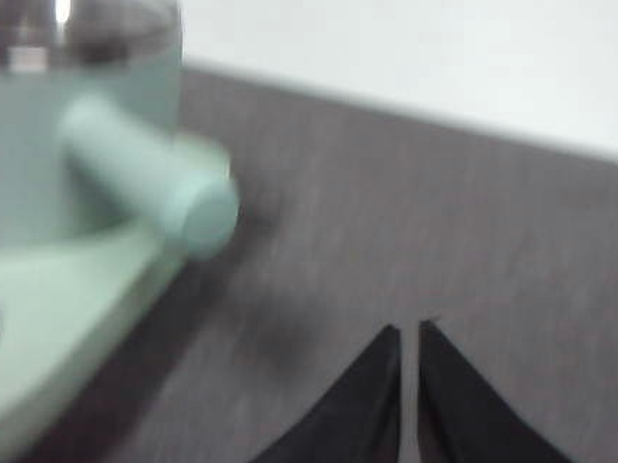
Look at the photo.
Q1. Where does the pot near 38,143 sit laterally compared with the fingertips in m?
A1. left by 0.149 m

Q2. please estimate depth for the pot near 38,143
In m, please.
A2. 0.263 m

